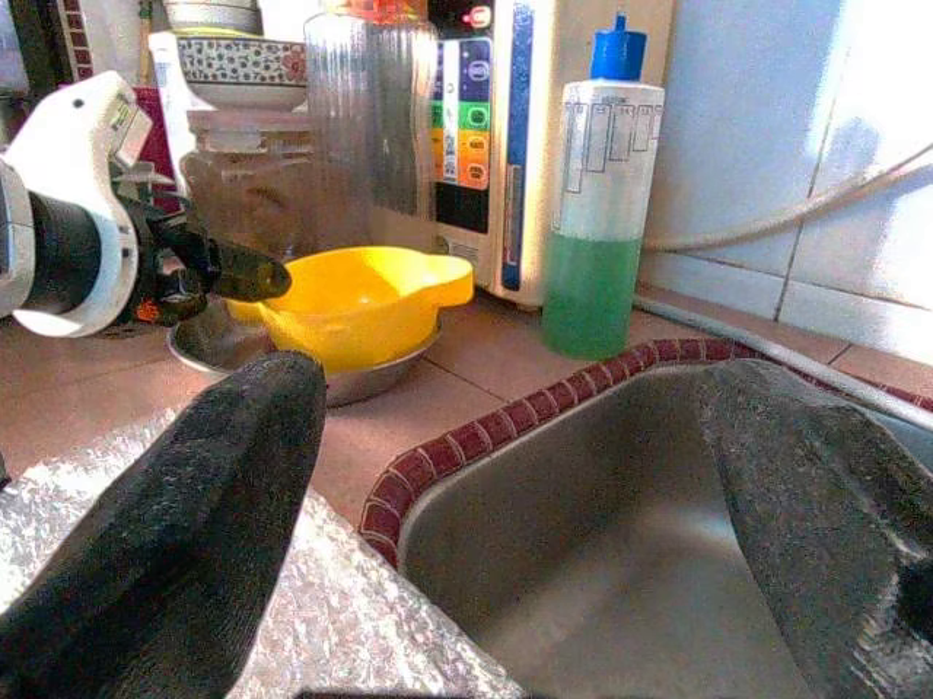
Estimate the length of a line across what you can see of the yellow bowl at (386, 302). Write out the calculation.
Real span ≈ 12.0 cm
Edges: (266, 326), (472, 285)
Apparent span = √((472 − 266)² + (326 − 285)²) = 210 px
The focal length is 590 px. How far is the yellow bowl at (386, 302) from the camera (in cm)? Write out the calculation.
Distance = focal length × real span / apparent span = 590 × 12.0 / 210 = 33.7 cm
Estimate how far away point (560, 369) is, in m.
0.39
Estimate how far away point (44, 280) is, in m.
0.22
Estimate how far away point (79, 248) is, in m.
0.23
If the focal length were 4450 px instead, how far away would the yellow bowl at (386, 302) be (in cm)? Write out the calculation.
Distance = focal length × real span / apparent span = 4450 × 12.0 / 210 = 254.3 cm
